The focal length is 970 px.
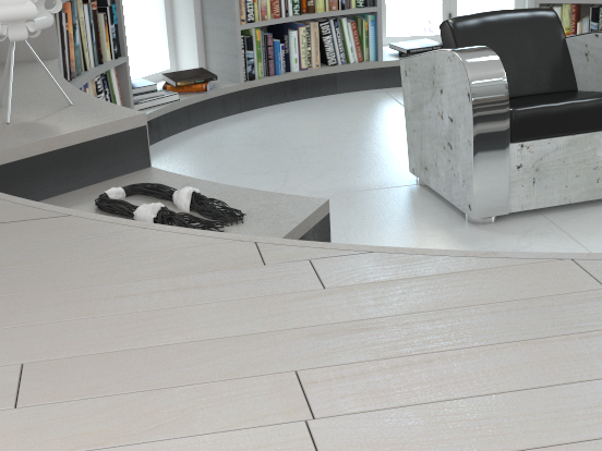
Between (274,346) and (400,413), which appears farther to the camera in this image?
(274,346)

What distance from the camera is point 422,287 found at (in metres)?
1.66

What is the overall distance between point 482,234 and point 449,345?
2288 mm

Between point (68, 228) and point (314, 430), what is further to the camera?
point (68, 228)

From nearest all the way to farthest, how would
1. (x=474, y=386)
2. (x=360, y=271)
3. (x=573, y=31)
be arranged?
(x=474, y=386)
(x=360, y=271)
(x=573, y=31)

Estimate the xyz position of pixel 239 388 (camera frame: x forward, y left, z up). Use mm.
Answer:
(1375, 88, -230)

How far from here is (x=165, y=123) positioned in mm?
5173

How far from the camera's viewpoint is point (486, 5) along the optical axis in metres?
31.6

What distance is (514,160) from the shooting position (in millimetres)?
3727

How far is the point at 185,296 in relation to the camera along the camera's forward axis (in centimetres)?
167

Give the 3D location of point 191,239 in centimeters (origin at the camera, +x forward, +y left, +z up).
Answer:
(192, 22, -3)

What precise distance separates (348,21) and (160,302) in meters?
4.51

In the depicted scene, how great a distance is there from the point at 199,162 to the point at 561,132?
1.80m

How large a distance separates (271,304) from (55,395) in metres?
0.41

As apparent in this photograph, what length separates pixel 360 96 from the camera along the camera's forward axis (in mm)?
5855

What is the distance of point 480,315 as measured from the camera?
5.10ft

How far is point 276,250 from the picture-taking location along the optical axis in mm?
1845

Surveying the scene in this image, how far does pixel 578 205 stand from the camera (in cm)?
394

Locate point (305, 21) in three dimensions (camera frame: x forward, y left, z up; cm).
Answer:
(582, -3, 124)

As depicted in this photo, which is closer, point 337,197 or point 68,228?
point 68,228

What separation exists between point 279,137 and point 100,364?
3.70 meters

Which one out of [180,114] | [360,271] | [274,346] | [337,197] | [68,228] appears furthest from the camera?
[180,114]

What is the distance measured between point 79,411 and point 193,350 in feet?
0.71
